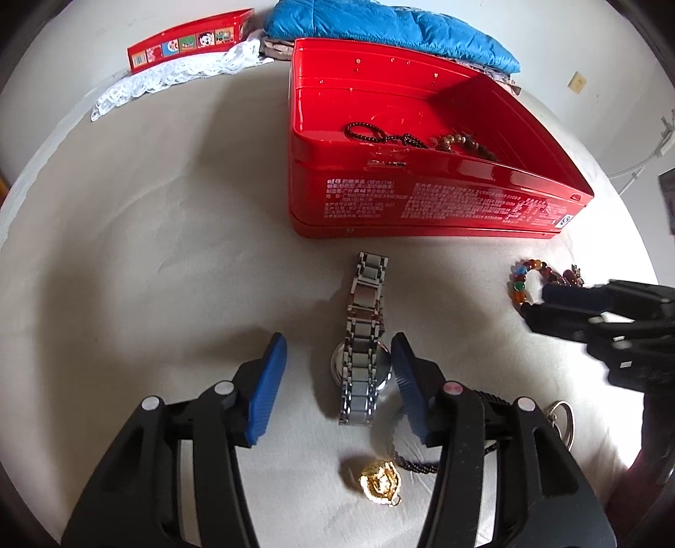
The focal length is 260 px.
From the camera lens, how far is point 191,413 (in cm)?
6.5

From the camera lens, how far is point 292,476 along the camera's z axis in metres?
0.095

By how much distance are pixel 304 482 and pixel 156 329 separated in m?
0.111

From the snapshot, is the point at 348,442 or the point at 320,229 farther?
the point at 320,229

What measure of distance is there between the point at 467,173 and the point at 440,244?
58 mm

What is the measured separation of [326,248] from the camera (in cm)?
15.0

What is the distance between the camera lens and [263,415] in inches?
3.06

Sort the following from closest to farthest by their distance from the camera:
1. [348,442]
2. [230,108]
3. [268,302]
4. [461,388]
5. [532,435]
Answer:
[532,435] < [461,388] < [348,442] < [268,302] < [230,108]

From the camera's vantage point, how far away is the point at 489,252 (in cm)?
16.6

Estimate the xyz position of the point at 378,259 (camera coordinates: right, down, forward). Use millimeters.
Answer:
(23, -10, 147)

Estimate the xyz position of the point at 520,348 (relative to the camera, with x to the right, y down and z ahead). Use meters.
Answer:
(0.120, 0.047, 0.136)

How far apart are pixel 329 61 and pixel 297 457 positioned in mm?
349

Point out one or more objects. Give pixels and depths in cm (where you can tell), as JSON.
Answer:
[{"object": "gold pendant", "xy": [379, 484], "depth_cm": 9.3}, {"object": "steel link watch", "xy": [362, 337], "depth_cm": 12.3}, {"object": "blue cushion", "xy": [392, 30]}]

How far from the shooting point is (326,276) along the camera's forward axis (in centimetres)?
14.2

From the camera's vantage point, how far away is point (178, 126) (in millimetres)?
195

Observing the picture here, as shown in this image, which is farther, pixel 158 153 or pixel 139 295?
pixel 158 153

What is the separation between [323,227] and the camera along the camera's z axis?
0.143m

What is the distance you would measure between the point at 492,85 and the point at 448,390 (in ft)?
1.159
